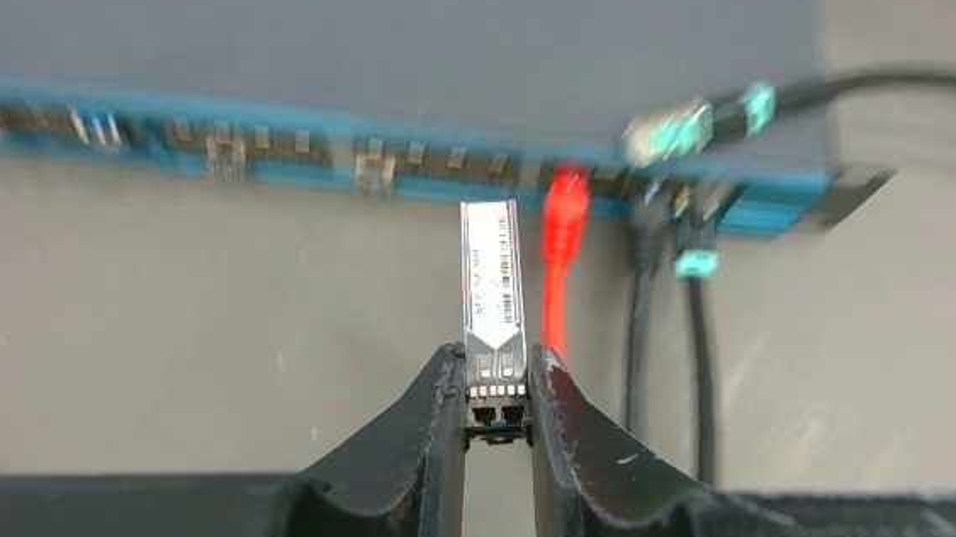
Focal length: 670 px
open gripper how much for the teal-banded plug @ 680,131 in m?
=> About 0.015 meters
In the real world, how long is the teal-banded plug @ 680,131 in m?
=> About 0.028 meters
What's the camera depth reading for the red plug @ 571,196 in m?
=> About 0.218 meters
